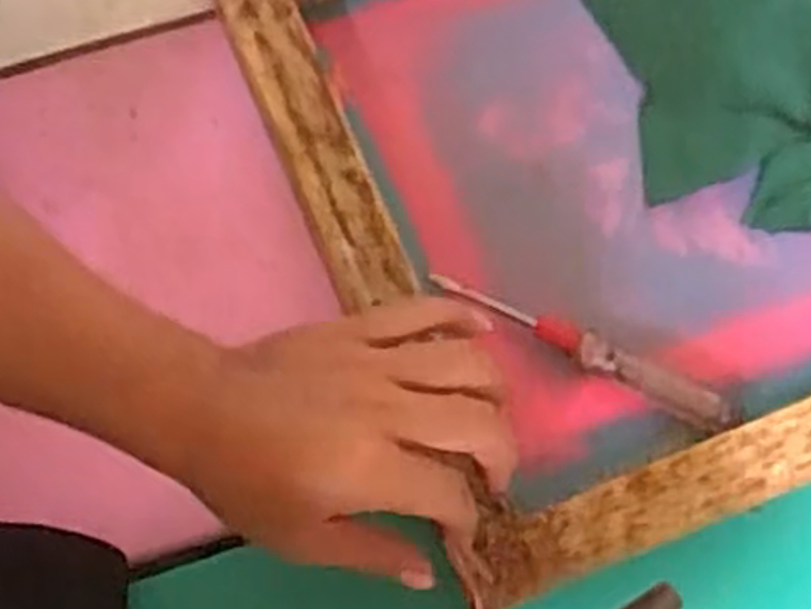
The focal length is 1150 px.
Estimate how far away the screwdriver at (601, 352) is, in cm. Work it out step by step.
Opposite edges: (450, 279), (732, 426)
True size parallel to the image plane ≈ 16.0 cm
Size in the image = √((732 - 450)² + (426 - 279)²) = 318 px
Distance from the camera = focal length × true size / size in the image = 1150 × 16.0 / 318 = 57.9 cm
